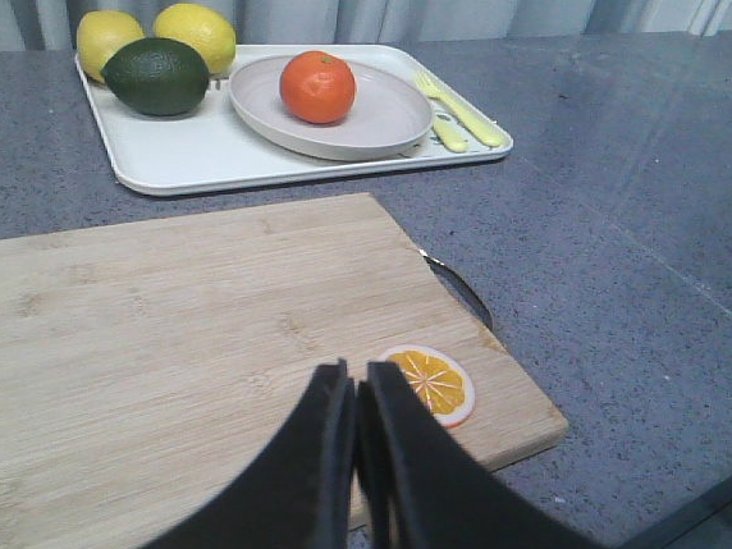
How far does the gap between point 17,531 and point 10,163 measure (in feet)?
1.022

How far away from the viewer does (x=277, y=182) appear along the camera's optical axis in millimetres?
503

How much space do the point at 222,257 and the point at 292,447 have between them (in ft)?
1.082

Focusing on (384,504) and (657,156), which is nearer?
(384,504)

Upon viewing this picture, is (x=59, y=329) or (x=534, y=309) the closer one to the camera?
(x=59, y=329)

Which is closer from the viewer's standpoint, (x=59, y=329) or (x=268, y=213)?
(x=59, y=329)

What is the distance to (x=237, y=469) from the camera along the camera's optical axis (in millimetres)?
292

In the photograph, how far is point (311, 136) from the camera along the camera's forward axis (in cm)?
57.8

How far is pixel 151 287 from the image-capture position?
372 millimetres

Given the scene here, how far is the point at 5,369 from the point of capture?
310 mm

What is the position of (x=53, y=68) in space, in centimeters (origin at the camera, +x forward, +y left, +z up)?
(59.8, 30.0, 19.8)

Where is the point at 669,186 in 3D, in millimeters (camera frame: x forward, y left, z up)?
(638, -305, 89)

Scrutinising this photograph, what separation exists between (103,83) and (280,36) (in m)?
0.260

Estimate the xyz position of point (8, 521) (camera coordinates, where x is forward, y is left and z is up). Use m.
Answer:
(0.255, 0.144, -0.100)

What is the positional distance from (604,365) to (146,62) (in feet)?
1.388

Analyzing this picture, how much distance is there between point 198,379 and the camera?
327 millimetres

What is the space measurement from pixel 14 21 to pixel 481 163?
18.60 inches

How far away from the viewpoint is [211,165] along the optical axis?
510mm

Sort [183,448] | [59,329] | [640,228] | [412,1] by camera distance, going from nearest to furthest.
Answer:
[183,448] < [59,329] < [640,228] < [412,1]

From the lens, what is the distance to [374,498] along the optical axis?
0.337 ft

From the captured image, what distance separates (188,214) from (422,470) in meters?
0.411

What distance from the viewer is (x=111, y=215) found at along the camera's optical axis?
17.45 inches

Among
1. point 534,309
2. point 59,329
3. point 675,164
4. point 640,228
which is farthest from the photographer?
point 675,164
